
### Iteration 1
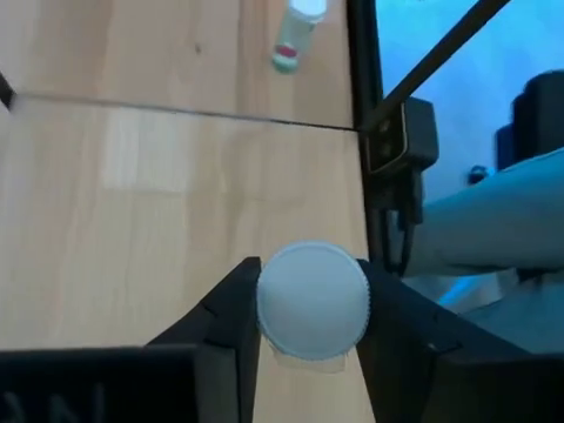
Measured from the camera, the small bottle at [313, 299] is 0.087 metres away.

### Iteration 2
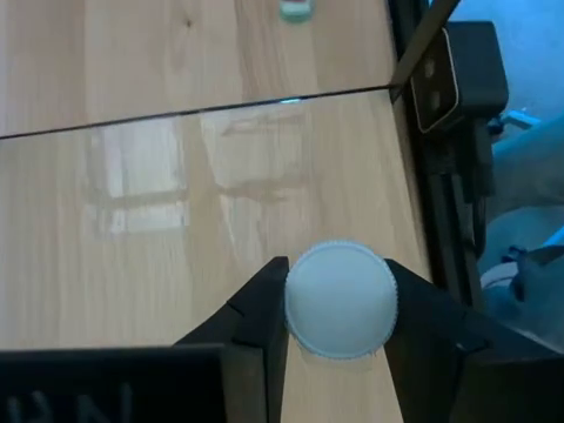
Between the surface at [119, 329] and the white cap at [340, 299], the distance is 0.123 metres.
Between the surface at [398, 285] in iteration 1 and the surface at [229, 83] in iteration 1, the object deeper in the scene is the surface at [229, 83] in iteration 1.
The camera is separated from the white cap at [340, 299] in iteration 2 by 0.086 metres.
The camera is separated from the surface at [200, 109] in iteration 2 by 0.238 metres.
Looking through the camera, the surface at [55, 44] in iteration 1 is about 0.264 metres away.
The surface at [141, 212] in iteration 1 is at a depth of 0.199 metres.
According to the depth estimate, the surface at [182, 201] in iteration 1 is 0.206 metres from the camera.
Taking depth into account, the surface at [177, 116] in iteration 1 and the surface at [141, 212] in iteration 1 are 0.061 metres apart.
